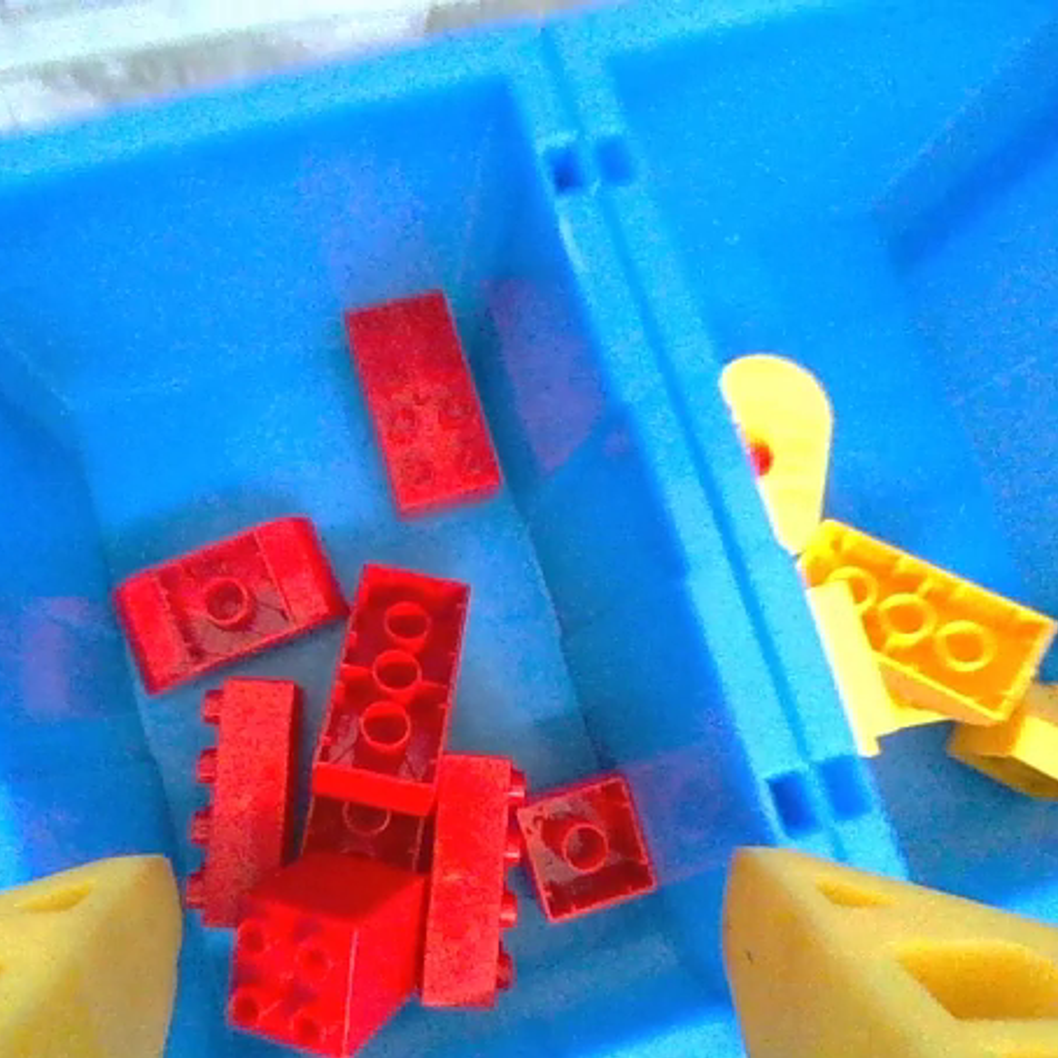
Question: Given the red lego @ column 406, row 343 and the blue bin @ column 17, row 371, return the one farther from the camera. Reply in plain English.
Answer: Looks like the red lego.

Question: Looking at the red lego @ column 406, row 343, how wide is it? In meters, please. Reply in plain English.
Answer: 0.031 m or so.

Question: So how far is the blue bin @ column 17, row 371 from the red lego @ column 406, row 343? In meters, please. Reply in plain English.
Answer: 0.108 m

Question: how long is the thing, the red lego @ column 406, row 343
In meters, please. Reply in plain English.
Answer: 0.064 m end to end.

